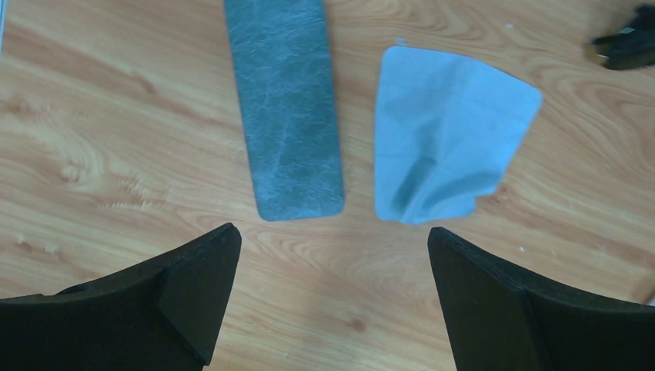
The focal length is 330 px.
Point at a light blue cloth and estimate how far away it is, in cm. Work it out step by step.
Pixel: (456, 110)
Opposite edges: (441, 219), (465, 56)
Size in pixels = sqrt((465 - 441)**2 + (219 - 56)**2) = 165 px
Real size ~ 13.1 cm
Distance = focal length * real size / size in pixels = 330 * 13.1 / 165 = 26.2 cm
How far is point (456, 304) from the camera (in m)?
0.114
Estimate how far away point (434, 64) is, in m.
0.255
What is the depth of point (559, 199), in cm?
28.1
